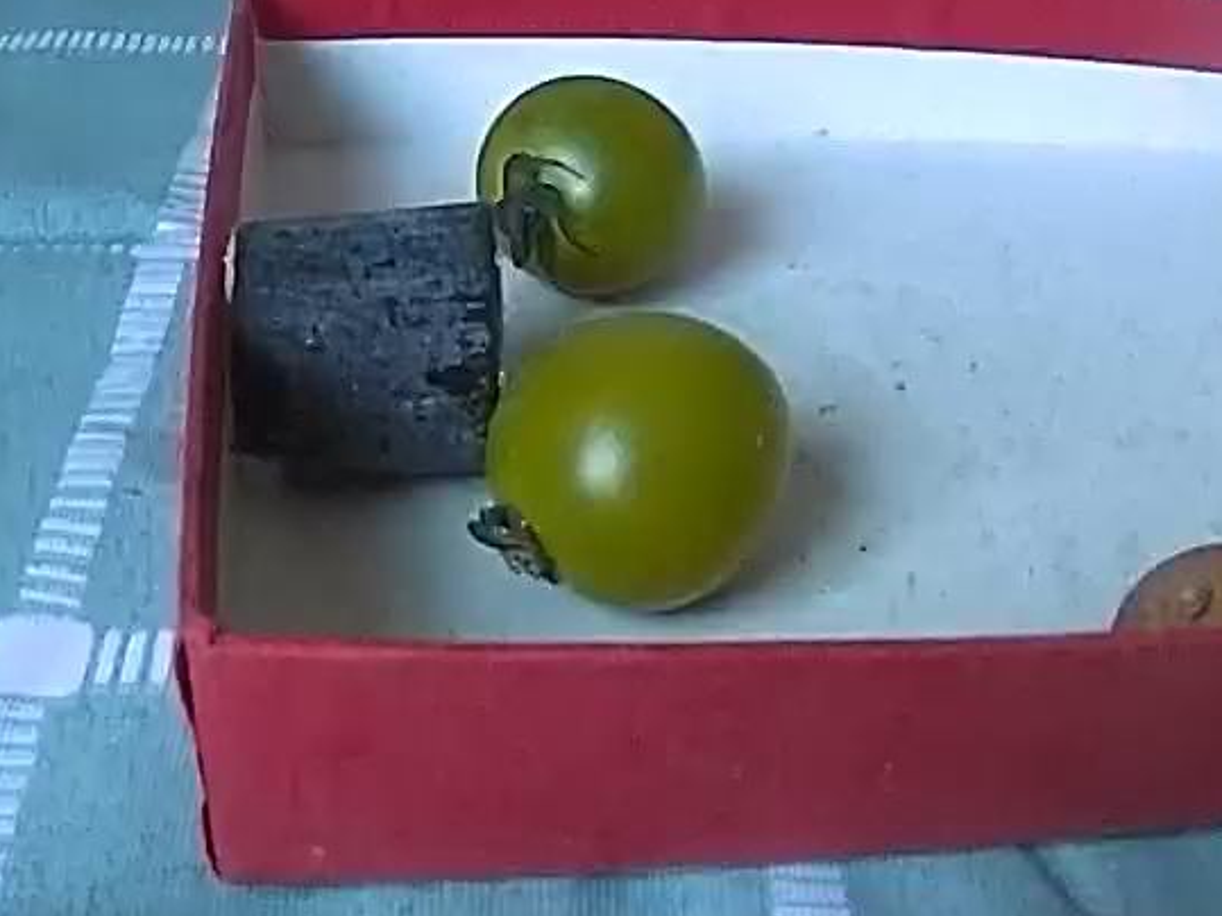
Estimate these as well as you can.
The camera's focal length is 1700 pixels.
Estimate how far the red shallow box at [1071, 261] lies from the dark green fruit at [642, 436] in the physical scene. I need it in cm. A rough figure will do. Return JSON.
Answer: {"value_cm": 14}
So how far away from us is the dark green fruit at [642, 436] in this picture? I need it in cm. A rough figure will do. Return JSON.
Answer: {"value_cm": 18}
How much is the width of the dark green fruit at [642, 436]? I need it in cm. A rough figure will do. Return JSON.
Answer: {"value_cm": 3}
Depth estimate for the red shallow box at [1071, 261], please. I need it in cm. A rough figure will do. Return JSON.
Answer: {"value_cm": 28}
